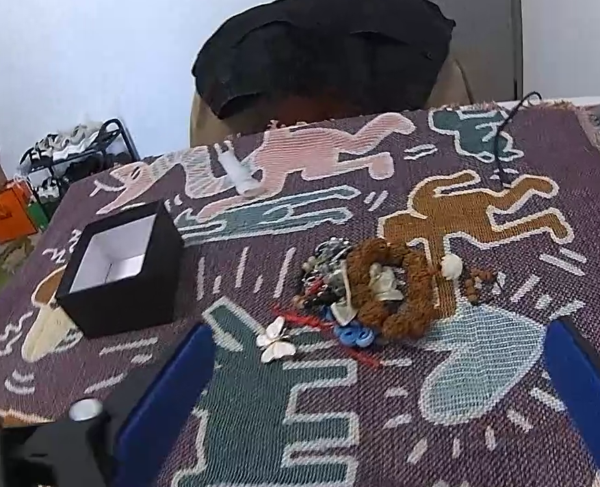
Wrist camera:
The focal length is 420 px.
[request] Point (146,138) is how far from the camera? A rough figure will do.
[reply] 79 inches.
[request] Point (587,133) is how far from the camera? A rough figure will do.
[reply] 16 inches.
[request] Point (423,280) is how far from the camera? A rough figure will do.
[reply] 12 inches.
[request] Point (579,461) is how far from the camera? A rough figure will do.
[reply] 7 inches.
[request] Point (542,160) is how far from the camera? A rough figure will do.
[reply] 16 inches.
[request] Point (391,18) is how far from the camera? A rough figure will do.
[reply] 26 inches.
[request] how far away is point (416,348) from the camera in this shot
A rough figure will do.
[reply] 11 inches.
